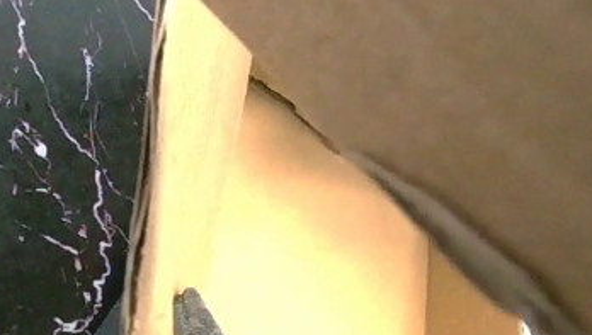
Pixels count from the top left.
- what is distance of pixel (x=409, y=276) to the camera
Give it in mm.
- 410 mm
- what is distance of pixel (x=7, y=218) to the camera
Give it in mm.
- 301 mm
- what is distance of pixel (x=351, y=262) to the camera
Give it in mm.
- 393 mm
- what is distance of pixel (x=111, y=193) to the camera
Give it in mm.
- 338 mm
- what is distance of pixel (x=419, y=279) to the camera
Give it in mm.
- 413 mm
